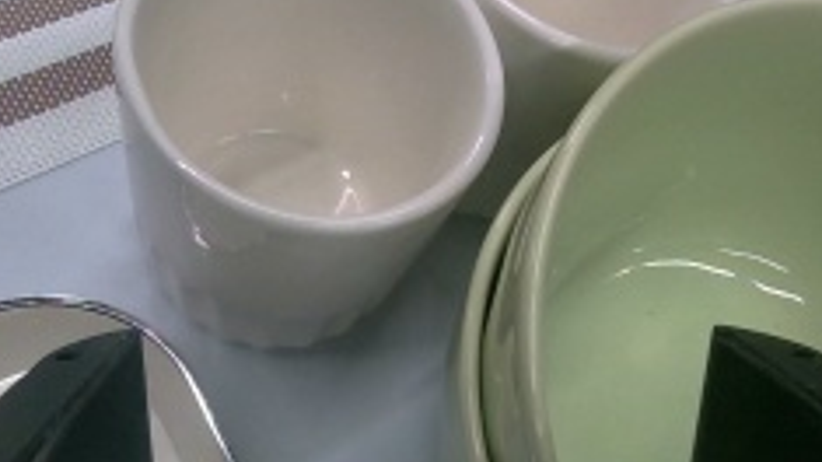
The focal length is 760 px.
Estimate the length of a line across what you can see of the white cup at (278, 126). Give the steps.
Actual size ≈ 6.1 cm
Edge pixels: (127, 144), (503, 100)
Size in the image = √((503 − 127)² + (144 − 100)²) = 379 px
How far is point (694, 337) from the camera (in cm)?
15.9
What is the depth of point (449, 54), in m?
0.136
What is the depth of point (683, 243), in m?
0.156
